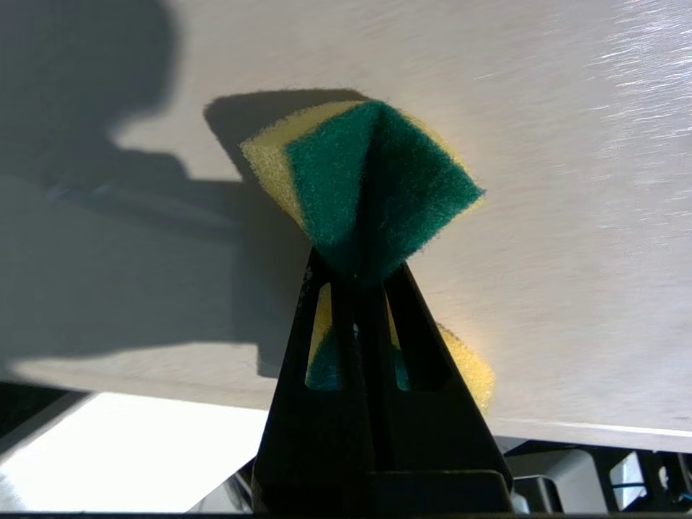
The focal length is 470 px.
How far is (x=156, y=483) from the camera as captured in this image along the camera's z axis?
232mm

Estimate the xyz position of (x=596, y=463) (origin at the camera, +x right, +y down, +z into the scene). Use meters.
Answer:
(0.229, 0.187, 0.441)

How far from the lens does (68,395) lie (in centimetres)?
20.4

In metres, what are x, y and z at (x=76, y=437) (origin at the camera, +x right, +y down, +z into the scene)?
(-0.123, 0.081, 0.202)

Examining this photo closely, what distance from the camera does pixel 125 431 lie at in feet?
0.705

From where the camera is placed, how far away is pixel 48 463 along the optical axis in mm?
198

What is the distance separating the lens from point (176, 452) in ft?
0.768

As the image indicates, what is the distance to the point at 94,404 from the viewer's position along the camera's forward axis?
203 mm

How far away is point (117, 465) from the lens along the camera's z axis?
8.54 inches

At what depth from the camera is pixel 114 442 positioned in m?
0.213

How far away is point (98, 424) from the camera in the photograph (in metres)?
0.206

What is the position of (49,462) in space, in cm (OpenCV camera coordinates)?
(-13.3, 9.1, 19.8)
